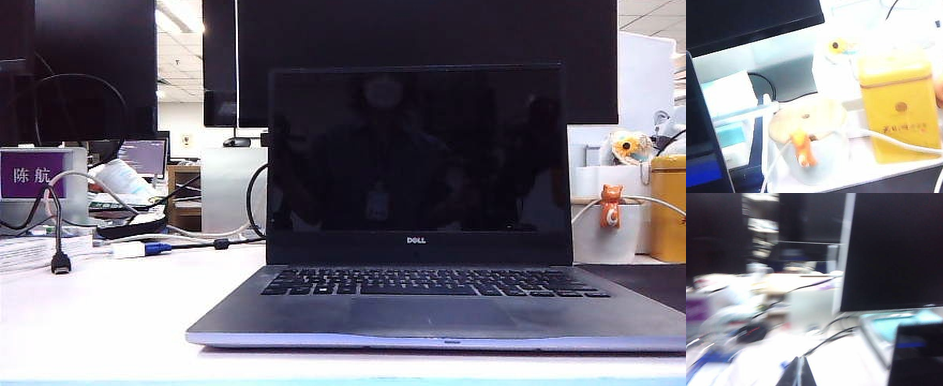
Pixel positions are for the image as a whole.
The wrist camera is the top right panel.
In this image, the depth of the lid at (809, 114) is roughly 0.47 m.
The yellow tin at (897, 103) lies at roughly 0.44 m from the camera.
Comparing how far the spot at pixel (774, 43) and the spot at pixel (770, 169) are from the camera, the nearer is the spot at pixel (770, 169).
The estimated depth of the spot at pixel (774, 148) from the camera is 0.51 m.
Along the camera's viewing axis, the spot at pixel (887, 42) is 0.50 m out.
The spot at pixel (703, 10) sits 0.44 m from the camera.
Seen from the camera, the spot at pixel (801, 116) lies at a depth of 0.47 m.
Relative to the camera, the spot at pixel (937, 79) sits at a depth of 0.46 m.
